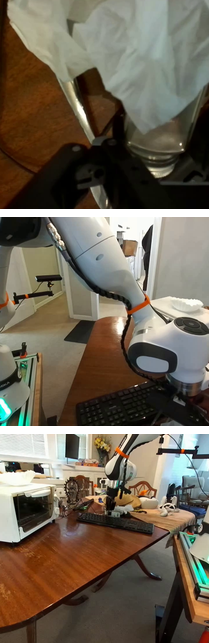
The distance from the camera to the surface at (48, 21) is 12.8 cm.
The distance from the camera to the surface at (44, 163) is 22.0 cm.
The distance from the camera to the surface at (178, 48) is 11.0 cm.
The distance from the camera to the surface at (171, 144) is 14.6 cm.
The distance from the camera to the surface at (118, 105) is 18.8 cm.
